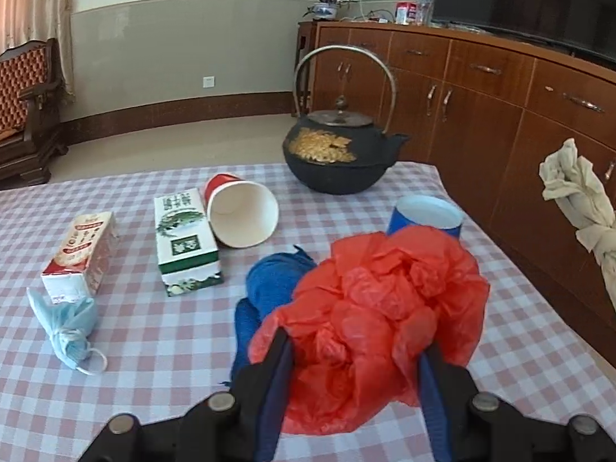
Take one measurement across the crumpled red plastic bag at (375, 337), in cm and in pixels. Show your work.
Actual size: about 6.3 cm
Endpoints: (333, 243), (406, 404)
Apparent size = sqrt((406 - 333)^2 + (404 - 243)^2) = 177 px
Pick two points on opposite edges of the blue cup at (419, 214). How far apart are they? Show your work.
Actual size: about 7.3 cm
Endpoints: (391, 213), (464, 218)
Apparent size = sqrt((464 - 391)^2 + (218 - 213)^2) = 73 px
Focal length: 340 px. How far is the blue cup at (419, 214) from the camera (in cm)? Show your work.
Depth = focal length * actual size / apparent size = 340 * 7.3 / 73 = 34.0 cm
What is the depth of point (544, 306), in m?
0.301
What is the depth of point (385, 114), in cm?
152.9
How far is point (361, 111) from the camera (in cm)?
169.5
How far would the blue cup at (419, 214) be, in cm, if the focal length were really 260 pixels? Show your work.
Depth = focal length * actual size / apparent size = 260 * 7.3 / 73 = 26.0 cm
